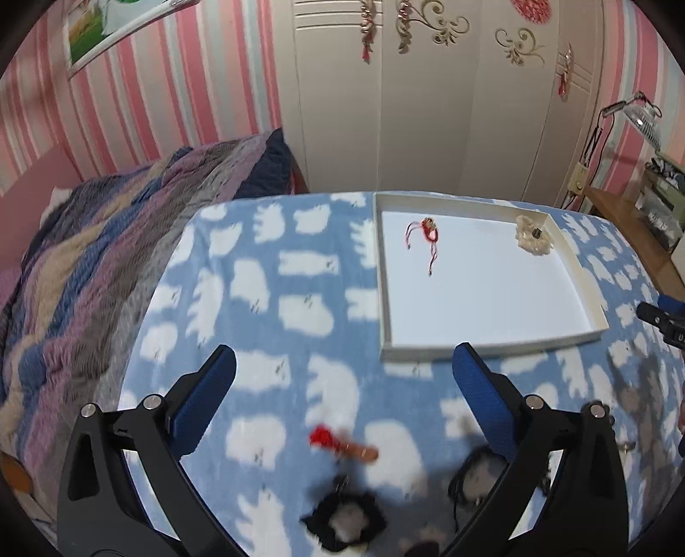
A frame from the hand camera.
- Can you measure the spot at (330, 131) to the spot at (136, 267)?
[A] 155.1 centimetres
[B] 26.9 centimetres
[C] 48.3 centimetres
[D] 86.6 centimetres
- D
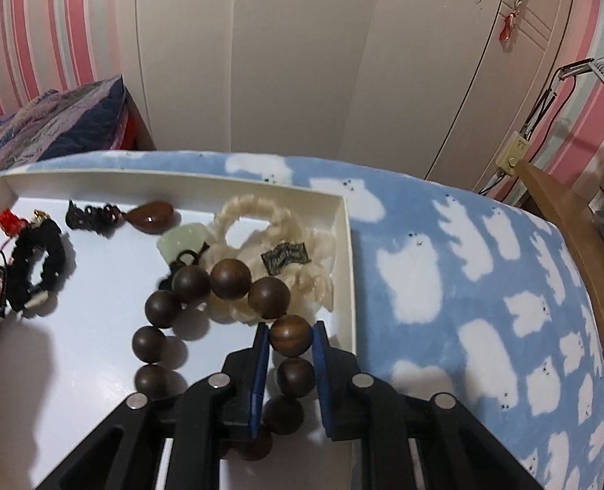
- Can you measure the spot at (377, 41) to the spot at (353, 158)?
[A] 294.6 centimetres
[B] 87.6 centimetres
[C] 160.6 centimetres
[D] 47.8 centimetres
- D
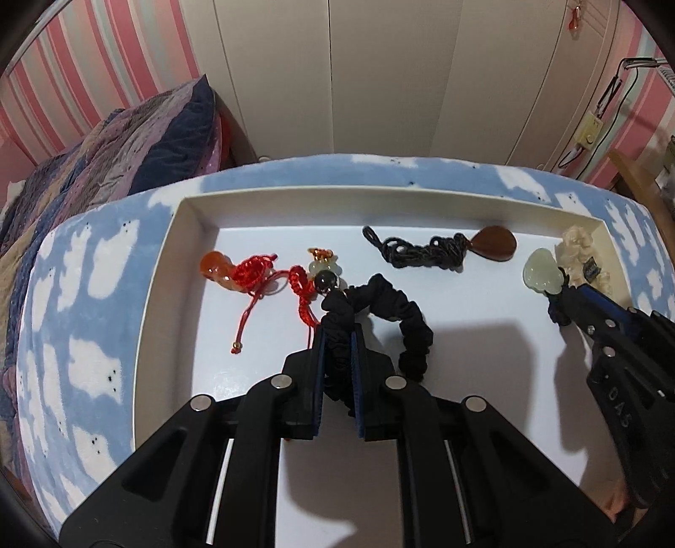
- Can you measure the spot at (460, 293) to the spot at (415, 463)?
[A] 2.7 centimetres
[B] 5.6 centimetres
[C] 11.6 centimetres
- C
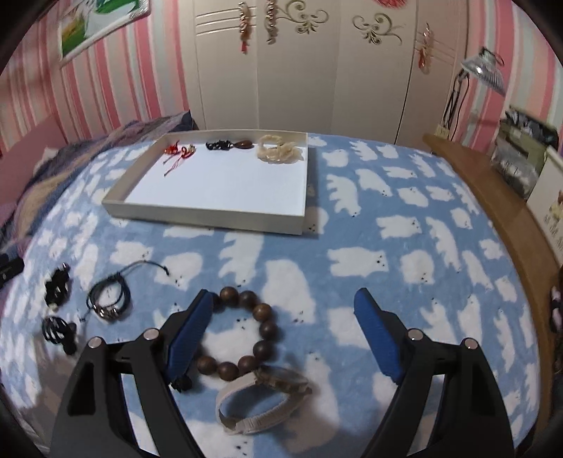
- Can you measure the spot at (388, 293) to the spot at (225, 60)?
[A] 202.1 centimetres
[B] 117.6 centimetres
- B
